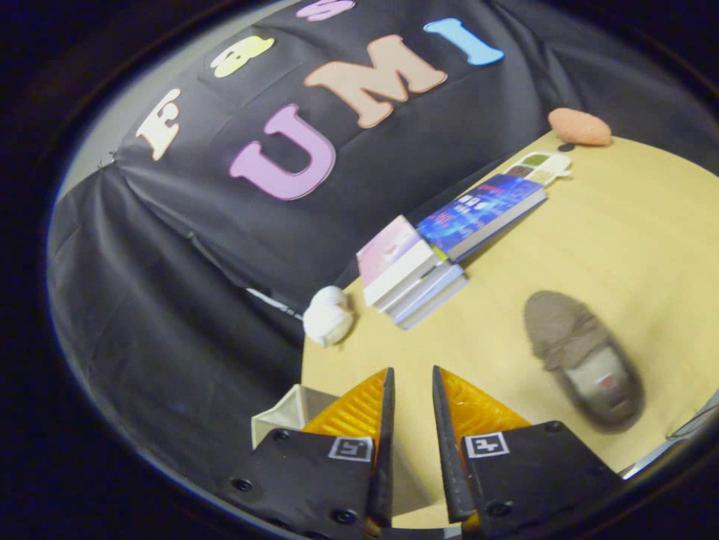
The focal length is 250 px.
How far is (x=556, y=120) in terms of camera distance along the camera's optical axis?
342mm

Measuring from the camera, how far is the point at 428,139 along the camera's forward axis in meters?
0.611

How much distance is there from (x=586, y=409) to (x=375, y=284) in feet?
1.274

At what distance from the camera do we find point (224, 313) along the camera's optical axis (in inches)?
28.91

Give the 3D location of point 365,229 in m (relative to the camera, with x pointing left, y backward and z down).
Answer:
(-0.018, -0.800, -0.151)

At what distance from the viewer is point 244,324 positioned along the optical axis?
2.524ft

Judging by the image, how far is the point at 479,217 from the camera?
400 millimetres

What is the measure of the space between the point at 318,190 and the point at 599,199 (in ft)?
2.362

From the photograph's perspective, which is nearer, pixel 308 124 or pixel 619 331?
pixel 619 331

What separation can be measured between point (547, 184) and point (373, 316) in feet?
1.676

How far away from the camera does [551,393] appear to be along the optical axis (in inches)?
6.72

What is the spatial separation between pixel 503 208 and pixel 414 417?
42.8 centimetres

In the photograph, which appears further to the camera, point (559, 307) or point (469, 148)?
point (469, 148)

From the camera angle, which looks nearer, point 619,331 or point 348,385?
point 619,331

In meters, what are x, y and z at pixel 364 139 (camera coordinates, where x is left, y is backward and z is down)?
(0.008, -0.622, -0.429)

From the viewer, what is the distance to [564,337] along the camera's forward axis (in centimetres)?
17.6

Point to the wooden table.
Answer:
(676, 247)

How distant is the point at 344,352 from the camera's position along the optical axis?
0.540 meters
